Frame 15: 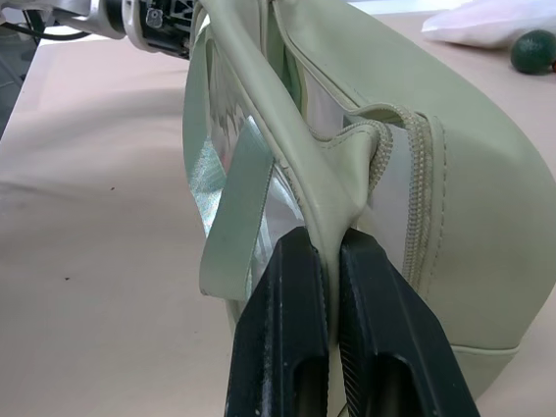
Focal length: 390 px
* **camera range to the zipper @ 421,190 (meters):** 0.097
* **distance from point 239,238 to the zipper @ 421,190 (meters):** 0.063
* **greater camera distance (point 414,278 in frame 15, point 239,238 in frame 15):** point 239,238 in frame 15
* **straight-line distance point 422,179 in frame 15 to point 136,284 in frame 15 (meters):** 0.205
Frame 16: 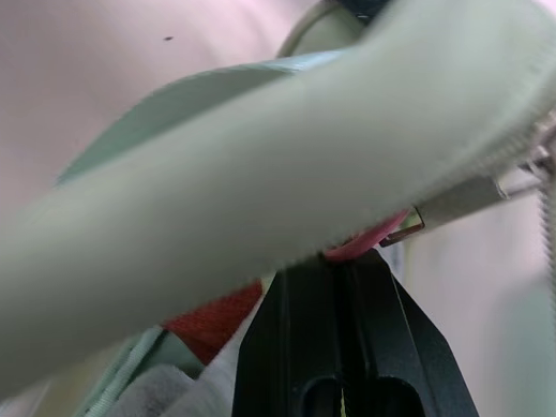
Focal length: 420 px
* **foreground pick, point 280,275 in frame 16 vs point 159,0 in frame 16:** point 280,275 in frame 16
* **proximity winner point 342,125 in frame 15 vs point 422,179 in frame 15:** point 422,179 in frame 15
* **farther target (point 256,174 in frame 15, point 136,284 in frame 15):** point 136,284 in frame 15
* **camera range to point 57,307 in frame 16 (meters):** 0.058
